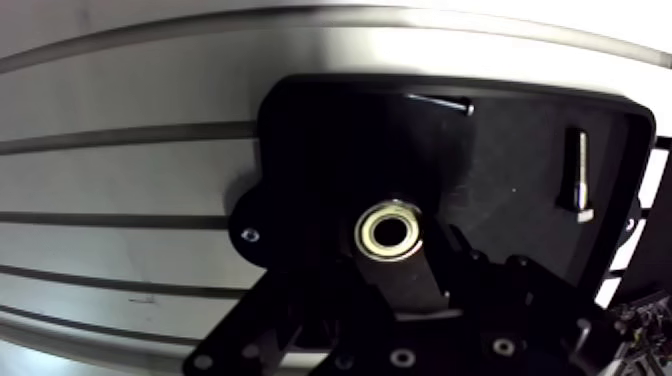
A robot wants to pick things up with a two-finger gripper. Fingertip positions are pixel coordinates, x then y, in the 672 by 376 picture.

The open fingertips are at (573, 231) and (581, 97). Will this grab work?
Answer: No

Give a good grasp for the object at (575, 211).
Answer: [[552, 172], [598, 168]]

